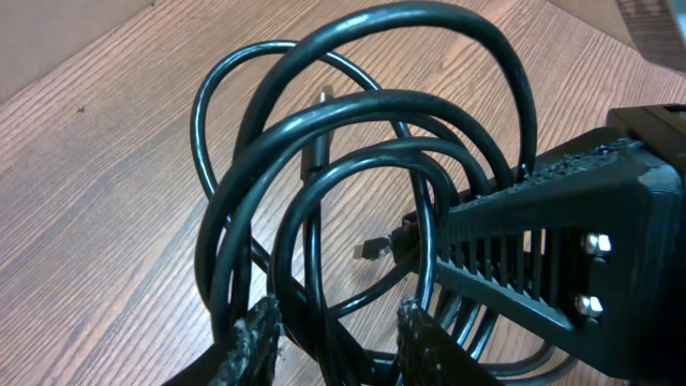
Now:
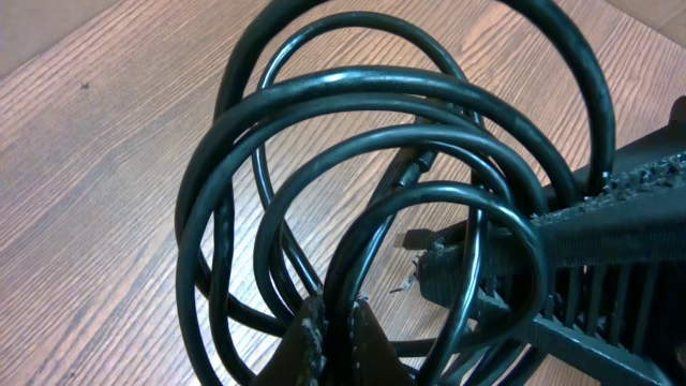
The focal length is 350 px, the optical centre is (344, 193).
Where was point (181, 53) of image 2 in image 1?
[174, 76]
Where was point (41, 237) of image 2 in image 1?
[38, 257]
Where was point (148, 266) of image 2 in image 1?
[144, 282]
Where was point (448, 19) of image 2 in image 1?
[429, 38]
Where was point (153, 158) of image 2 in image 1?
[148, 177]
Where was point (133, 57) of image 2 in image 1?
[127, 81]
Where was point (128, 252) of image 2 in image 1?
[123, 269]
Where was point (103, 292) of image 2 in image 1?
[99, 309]
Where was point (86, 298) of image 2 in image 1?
[82, 316]
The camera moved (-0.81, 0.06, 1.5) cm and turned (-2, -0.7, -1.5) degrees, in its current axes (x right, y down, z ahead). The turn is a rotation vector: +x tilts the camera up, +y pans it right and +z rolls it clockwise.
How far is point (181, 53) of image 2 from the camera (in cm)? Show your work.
Match in image 1: (174, 76)
Lens distortion: small
With the camera's turn undone = (174, 76) rotated by (2, 0.7, 1.5) degrees = (180, 59)
Parallax in y = 59 - 53 = 6 px, too small to triangulate
Estimated depth ~ 42.1 cm
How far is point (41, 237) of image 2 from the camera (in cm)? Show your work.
Match in image 1: (38, 257)
Lens distortion: small
With the camera's turn undone = (38, 257) rotated by (2, 0.7, 1.5) degrees = (46, 236)
Parallax in x = 46 - 41 = 5 px, too small to triangulate
Estimated depth ~ 33.1 cm
